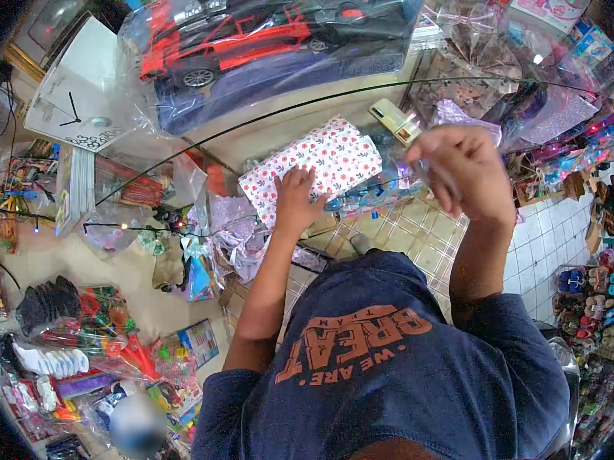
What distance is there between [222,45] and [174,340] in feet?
4.04

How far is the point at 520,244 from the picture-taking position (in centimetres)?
130.6

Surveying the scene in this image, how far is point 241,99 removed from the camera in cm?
18.2

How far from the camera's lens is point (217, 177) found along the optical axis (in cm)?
76.1

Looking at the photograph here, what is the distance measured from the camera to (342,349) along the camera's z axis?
0.861 ft

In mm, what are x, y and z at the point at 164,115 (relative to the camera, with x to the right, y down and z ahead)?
(-134, -105, 169)

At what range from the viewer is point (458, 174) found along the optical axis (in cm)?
17.1

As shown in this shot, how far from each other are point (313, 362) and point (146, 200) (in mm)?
620

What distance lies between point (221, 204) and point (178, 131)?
0.69 m

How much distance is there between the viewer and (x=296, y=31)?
0.444ft

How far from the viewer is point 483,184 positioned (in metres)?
0.17

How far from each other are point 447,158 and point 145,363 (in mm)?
977

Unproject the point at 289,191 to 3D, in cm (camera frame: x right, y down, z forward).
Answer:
(-3.8, -8.3, 50.5)

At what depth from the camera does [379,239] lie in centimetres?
142.8

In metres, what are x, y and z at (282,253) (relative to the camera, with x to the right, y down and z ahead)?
(-0.049, 0.046, 0.464)

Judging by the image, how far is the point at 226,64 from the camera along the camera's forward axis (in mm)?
158
